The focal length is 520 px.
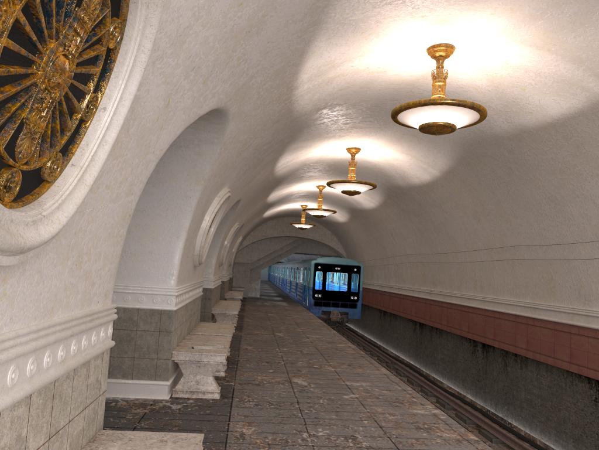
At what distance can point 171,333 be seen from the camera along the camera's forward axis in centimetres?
580

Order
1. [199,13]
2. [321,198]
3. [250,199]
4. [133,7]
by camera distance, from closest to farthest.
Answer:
[133,7], [199,13], [250,199], [321,198]

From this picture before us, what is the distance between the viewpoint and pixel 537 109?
6331 millimetres

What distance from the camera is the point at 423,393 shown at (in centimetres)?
1146

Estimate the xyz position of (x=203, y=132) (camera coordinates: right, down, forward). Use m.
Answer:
(-0.94, -0.90, 5.06)

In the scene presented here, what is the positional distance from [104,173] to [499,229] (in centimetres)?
833

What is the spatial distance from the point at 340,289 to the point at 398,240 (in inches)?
228

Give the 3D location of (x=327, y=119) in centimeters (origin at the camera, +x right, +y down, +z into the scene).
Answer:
(43, -162, 798)

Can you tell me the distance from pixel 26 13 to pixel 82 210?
82 cm

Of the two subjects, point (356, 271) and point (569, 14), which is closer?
point (569, 14)

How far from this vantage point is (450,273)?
484 inches

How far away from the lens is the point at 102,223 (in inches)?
104

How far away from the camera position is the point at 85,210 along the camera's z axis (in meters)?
2.36

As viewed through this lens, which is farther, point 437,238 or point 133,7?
point 437,238

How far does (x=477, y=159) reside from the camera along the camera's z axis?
8496mm

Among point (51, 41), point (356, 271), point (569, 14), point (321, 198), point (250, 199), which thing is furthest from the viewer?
point (356, 271)

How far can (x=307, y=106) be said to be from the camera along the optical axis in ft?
22.3

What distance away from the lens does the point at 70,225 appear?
2216mm

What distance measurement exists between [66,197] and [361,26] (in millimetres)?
3641

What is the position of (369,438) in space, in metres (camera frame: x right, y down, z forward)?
(0.65, 1.98, 4.81)

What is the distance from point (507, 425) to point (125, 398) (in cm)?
693

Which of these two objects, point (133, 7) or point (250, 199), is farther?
point (250, 199)

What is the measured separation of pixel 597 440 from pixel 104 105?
7.75 meters
